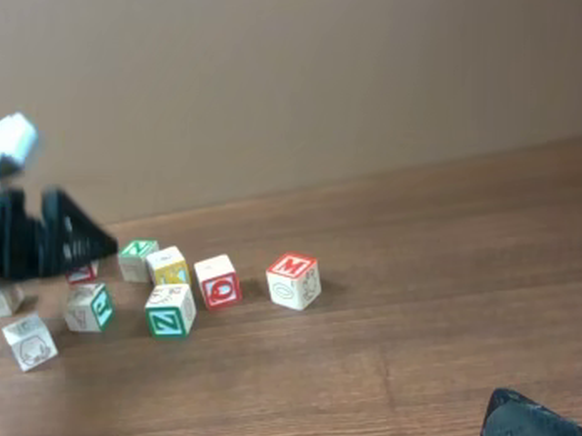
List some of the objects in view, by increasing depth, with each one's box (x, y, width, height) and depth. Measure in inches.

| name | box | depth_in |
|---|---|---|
| white letter cube | [266, 252, 55, 57] | 16.5 |
| white letter cube | [146, 284, 50, 53] | 16.6 |
| white letter cube | [2, 312, 55, 59] | 16.7 |
| white letter cube | [194, 254, 48, 55] | 17.5 |
| white letter cube | [147, 246, 44, 38] | 18.7 |

